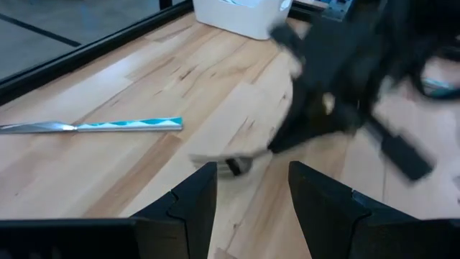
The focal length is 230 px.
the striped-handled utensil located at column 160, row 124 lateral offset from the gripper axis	Left 3.9 in.
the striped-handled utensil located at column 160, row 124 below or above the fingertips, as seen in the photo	Above.
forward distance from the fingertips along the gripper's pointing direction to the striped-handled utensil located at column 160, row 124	6.8 in.
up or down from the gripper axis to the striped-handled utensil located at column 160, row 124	Down.
